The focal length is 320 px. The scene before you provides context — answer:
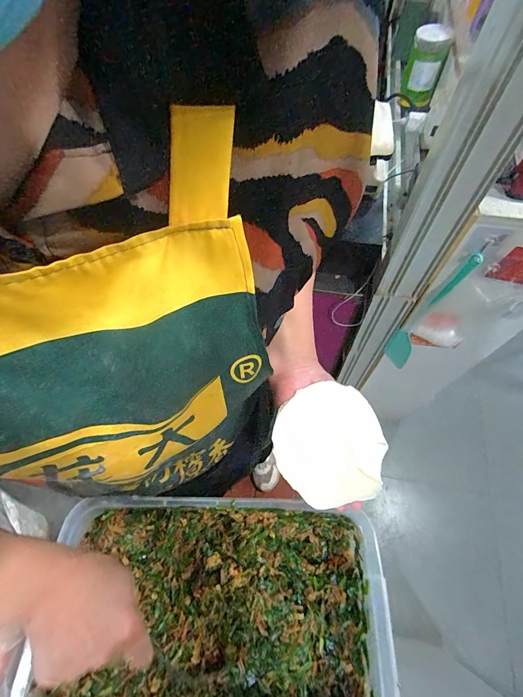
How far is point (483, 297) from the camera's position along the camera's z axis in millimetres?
631

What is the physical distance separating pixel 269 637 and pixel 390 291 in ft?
1.814

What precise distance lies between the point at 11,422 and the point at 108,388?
0.185ft

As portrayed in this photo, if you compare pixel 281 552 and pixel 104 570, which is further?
pixel 281 552

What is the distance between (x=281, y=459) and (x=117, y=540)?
231mm

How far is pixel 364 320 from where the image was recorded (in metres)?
0.714

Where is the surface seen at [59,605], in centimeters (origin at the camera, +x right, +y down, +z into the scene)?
(-17.1, 21.6, 27.3)

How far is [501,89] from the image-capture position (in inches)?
12.31

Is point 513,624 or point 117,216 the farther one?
point 513,624

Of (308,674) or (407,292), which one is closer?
(308,674)

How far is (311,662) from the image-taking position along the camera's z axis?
360mm

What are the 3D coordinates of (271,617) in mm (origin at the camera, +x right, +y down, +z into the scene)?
(12, 320, 386)

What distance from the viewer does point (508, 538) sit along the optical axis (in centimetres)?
154.3

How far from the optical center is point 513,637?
1221 mm

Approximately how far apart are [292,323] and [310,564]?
0.286m

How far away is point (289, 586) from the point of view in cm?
39.4

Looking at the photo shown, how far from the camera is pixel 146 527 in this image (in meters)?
0.398

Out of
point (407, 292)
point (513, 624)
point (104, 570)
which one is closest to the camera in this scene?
point (104, 570)

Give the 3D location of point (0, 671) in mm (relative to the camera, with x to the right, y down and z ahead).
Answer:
(-263, 325, 326)

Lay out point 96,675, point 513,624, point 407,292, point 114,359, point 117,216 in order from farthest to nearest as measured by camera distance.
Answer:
1. point 513,624
2. point 407,292
3. point 96,675
4. point 114,359
5. point 117,216

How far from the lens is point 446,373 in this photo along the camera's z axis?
1.023m

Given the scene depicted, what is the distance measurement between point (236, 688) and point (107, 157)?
1.648 feet

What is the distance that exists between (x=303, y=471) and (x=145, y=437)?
173mm
